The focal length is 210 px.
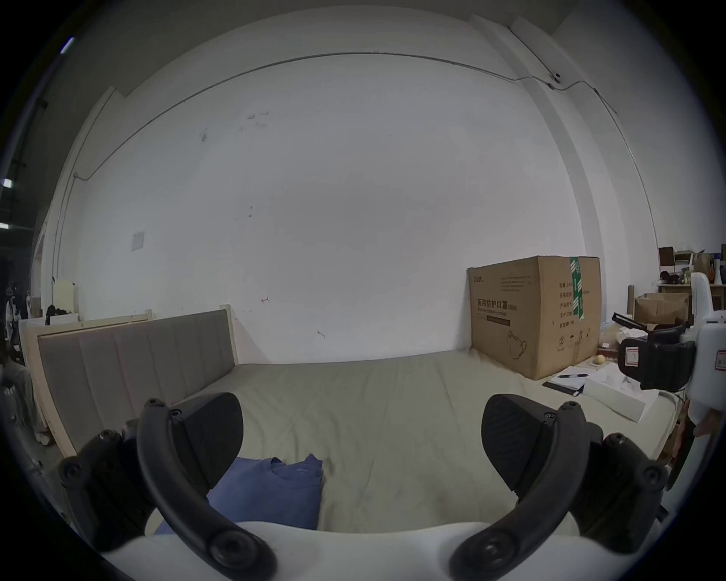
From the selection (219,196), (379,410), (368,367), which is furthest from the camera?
(219,196)

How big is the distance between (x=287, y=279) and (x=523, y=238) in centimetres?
162.4

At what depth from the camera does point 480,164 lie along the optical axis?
4.027ft

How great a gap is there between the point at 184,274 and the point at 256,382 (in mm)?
1005

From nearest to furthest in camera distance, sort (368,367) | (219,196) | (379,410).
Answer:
(379,410) → (368,367) → (219,196)

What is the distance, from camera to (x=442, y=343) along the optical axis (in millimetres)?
1241

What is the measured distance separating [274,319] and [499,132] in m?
2.221

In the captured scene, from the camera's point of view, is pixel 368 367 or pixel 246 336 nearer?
pixel 368 367

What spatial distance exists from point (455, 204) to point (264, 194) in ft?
4.059

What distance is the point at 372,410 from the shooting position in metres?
0.647

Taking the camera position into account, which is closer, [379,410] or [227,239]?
[379,410]

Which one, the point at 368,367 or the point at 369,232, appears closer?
the point at 368,367

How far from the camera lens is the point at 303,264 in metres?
1.222

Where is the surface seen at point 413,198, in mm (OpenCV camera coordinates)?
(309, -578, 1231)

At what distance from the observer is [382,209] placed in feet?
4.035

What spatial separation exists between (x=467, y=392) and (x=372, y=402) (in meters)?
0.357

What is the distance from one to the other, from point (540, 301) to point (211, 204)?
76.71 inches

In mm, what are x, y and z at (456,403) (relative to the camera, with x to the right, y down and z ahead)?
(313, 377, 615)

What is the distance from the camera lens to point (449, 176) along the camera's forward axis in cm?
123.0

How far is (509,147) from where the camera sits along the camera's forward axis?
1220 millimetres

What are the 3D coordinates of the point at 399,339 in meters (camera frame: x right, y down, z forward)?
(0.209, 0.283, 1.236)

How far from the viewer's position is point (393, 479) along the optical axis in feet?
1.119

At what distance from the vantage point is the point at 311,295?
1.224 meters
